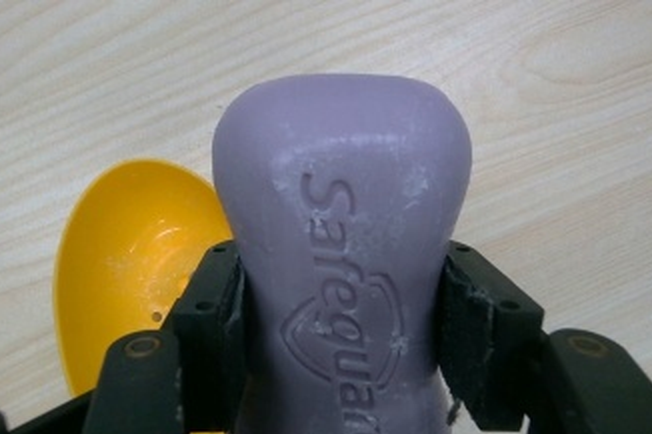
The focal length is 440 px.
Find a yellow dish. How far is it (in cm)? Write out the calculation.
Pixel: (127, 271)
Endpoints: (58, 338), (190, 172)
Size in pixels = √((190 - 58)² + (338 - 172)²) = 212 px
Physical size ≈ 7.2 cm
Depth = focal length · physical size / size in pixels = 440 · 7.2 / 212 = 14.9 cm
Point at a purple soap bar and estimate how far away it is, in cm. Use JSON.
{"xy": [339, 271], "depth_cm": 6.9}
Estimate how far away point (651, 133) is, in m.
0.21
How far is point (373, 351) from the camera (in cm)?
7.2
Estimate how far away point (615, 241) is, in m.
0.20
